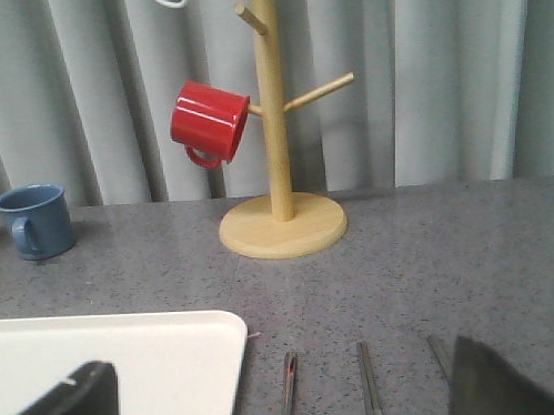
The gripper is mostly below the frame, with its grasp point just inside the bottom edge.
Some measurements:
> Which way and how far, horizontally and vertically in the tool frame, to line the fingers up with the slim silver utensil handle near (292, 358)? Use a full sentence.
To center the slim silver utensil handle near (292, 358) on the tool axis, the gripper moves 7 mm to the right and 163 mm down.
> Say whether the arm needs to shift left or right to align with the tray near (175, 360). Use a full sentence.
To bring the tool in line with the tray near (175, 360), nudge it left.
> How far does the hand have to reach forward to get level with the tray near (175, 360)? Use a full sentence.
Along the gripper's pointing direction, the tray near (175, 360) lies ahead of the fingertips by 285 mm.
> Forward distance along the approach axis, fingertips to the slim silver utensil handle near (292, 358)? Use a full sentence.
The approach-axis offset between the TCP and the slim silver utensil handle near (292, 358) is 275 mm.
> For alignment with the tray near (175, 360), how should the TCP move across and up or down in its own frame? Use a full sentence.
In gripper coordinates, pointing the fingers straight at the tray near (175, 360) calls for a shift of 88 mm to the left and 171 mm down.
